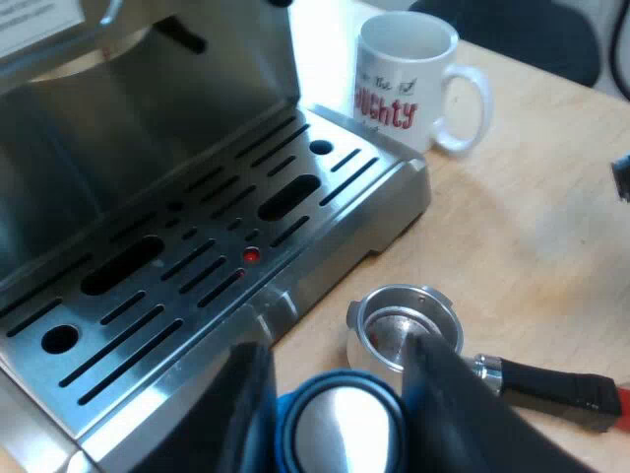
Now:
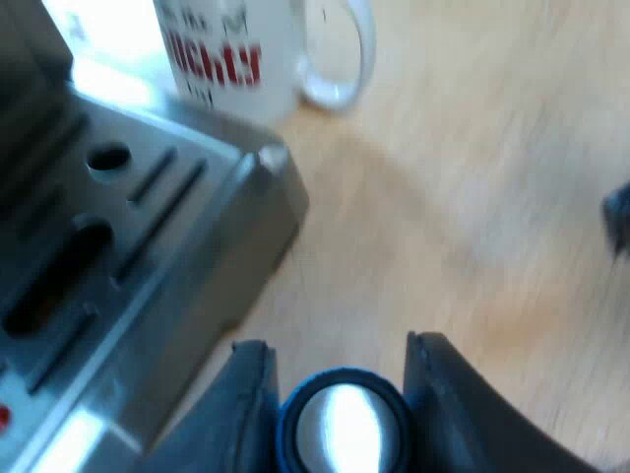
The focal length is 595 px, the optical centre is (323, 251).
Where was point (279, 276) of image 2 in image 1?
[402, 243]
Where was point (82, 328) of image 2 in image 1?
[300, 224]
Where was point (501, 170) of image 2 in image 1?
[564, 211]
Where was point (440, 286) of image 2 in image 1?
[510, 268]
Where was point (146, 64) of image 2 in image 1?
[332, 112]
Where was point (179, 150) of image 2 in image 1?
[362, 150]
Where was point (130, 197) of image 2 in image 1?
[331, 169]
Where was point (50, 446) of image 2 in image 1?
[279, 273]
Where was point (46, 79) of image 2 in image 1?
[287, 102]
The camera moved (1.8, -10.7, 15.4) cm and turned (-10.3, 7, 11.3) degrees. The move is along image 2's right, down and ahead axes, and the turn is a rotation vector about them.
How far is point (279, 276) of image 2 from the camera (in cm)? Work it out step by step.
Same point in image 1: (402, 243)
Lens distortion: small
Corrected for the turn = (402, 243) rotated by (10.3, -7, -11.3) degrees = (316, 127)
Disparity in y = 127 - 276 = -149 px
Pixels from centre = 127 - 251 = -124 px
Depth = (focal length * move down - pixels from centre * move ahead) / disparity = (595 * (-10.7) - (-124) * 15.4) / (-149) = (-6366.5 - (-1909.6)) / (-149) = -4456.9 / (-149) = 29.9 cm
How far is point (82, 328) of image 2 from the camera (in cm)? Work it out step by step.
Same point in image 1: (300, 224)
Lens distortion: small
Corrected for the turn = (300, 224) rotated by (10.3, -7, -11.3) degrees = (209, 127)
Disparity in y = 127 - 328 = -201 px
Pixels from centre = 127 - 251 = -124 px
Depth = (focal length * move down - pixels from centre * move ahead) / disparity = (595 * (-10.7) - (-124) * 15.4) / (-201) = (-6366.5 - (-1909.6)) / (-201) = -4456.9 / (-201) = 22.2 cm
